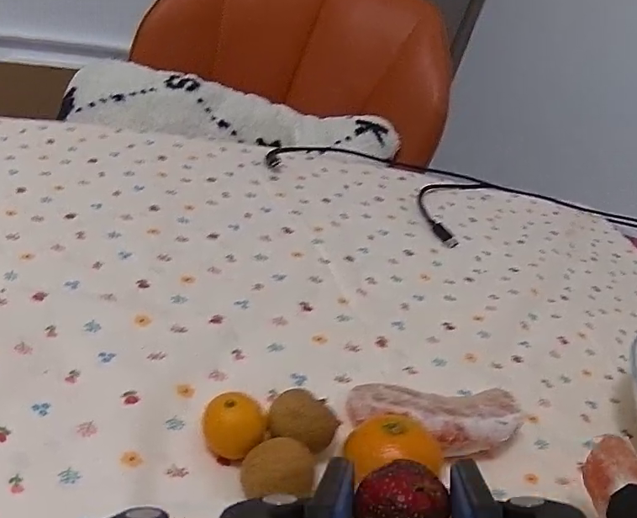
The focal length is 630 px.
| which farther the spot at (135, 156) or the spot at (381, 2) | The spot at (381, 2) |
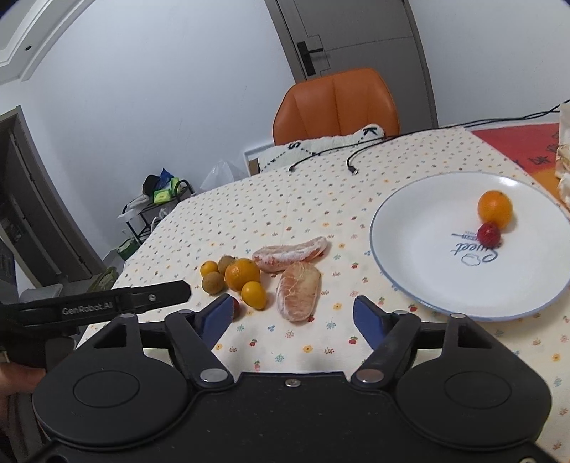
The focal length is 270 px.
| which farther the spot at (214, 82) or the spot at (299, 192) | The spot at (214, 82) |
